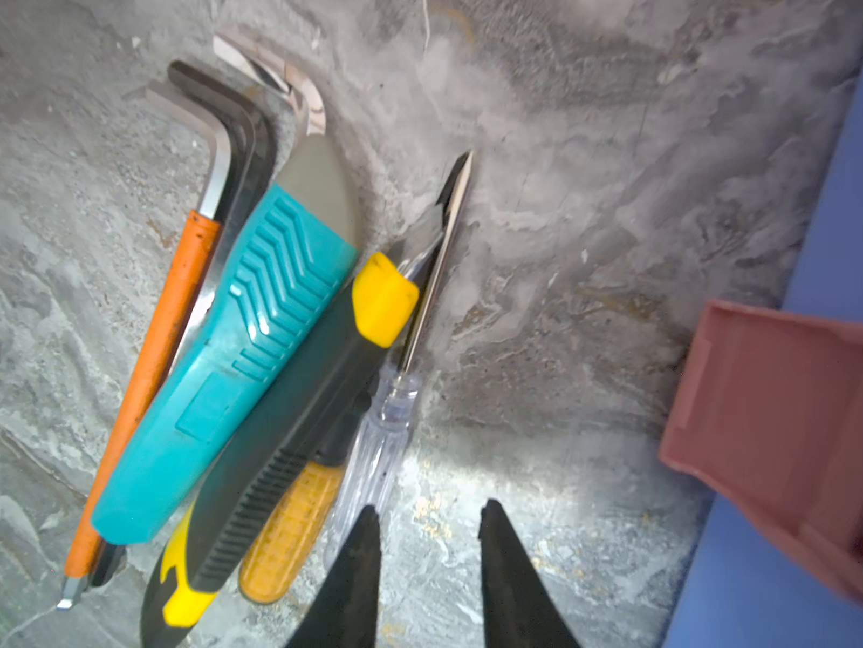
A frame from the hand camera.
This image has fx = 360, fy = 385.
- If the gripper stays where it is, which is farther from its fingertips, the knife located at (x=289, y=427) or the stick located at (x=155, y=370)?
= stick
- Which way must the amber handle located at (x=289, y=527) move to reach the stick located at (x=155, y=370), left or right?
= left
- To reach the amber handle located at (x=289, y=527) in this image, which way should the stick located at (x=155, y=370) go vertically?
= down
